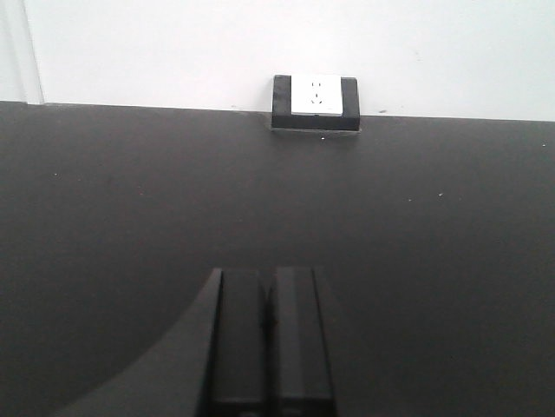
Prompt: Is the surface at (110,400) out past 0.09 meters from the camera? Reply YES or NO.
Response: NO

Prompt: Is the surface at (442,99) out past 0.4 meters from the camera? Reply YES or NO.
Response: YES

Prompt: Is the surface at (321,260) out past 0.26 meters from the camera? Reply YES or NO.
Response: YES

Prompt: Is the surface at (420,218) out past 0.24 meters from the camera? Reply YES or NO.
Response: YES

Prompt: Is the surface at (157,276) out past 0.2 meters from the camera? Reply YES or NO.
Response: YES

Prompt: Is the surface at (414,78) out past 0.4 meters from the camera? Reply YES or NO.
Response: YES

